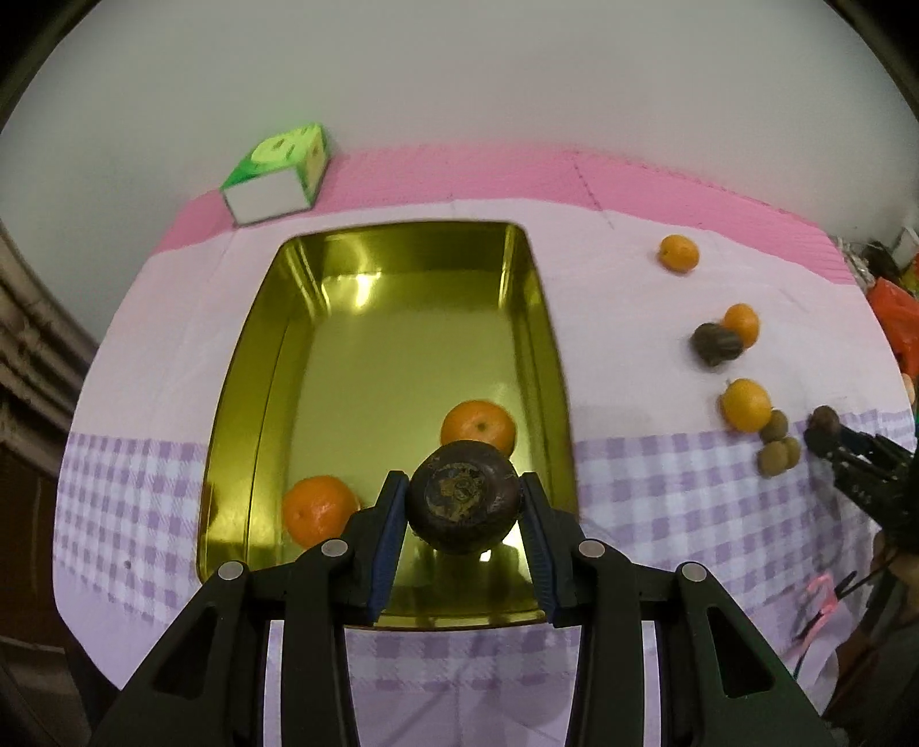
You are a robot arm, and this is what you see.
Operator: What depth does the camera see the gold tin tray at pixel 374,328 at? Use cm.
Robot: Around 23.7 centimetres
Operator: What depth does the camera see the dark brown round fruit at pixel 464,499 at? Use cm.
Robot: Around 10.5 centimetres
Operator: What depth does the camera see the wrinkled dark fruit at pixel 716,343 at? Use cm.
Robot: Around 20.7 centimetres
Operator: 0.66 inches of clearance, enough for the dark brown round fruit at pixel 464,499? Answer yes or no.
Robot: No
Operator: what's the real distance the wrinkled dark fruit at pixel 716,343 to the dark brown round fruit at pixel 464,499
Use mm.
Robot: Around 221 millimetres
